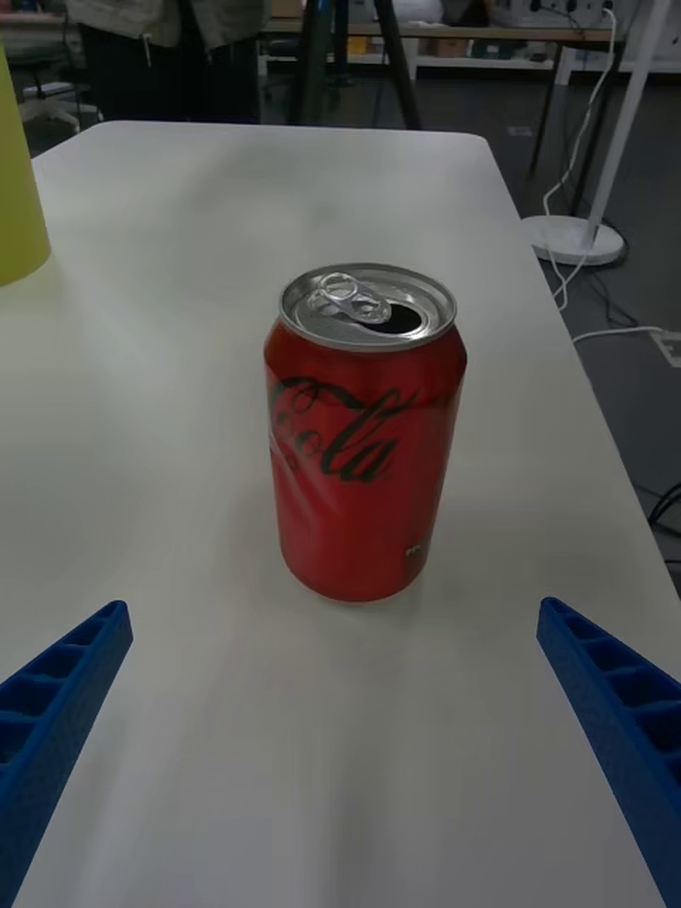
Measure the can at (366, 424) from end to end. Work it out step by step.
Real span ~ 13.1 cm
Edges: (366, 264), (366, 600)
Span in the image = 600 - 264 = 336 px
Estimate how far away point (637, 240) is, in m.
2.591
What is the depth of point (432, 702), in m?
0.205
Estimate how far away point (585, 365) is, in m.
1.817
